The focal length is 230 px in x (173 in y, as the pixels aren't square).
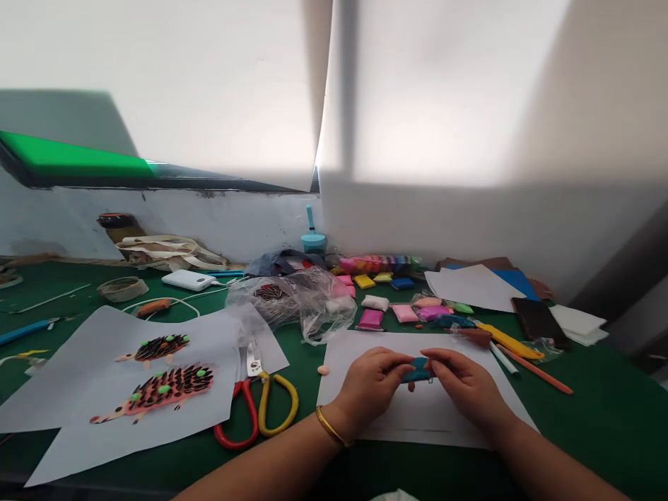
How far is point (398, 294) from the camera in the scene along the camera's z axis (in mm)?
603

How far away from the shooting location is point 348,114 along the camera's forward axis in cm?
53.3

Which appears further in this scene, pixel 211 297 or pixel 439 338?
pixel 211 297

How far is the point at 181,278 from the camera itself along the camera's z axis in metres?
0.711

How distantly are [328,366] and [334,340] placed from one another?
0.215ft

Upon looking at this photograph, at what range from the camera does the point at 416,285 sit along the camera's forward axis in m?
0.637

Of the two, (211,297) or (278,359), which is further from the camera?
(211,297)

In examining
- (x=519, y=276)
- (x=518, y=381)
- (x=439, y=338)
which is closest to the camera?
(x=518, y=381)

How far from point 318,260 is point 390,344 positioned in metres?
0.336

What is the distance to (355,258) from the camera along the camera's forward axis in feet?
2.226

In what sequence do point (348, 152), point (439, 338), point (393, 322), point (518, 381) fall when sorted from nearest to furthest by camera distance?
1. point (518, 381)
2. point (439, 338)
3. point (393, 322)
4. point (348, 152)

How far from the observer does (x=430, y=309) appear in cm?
53.0

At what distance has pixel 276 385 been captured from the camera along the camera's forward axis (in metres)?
0.380

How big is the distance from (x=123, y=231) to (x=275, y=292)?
612 millimetres

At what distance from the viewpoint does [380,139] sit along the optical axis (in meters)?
0.542

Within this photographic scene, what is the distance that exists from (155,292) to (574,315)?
1.103 m

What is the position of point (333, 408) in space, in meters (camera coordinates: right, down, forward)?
(-0.001, 0.271, 0.283)

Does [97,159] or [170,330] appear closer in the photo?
[170,330]

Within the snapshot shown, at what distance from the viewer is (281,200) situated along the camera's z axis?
2.292 ft

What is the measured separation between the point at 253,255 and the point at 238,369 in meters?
0.525

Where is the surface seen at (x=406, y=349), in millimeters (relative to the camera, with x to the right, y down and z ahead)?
(145, 262, 430)

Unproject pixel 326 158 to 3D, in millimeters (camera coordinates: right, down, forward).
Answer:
(-16, -315, 593)

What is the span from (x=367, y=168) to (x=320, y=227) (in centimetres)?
26.7
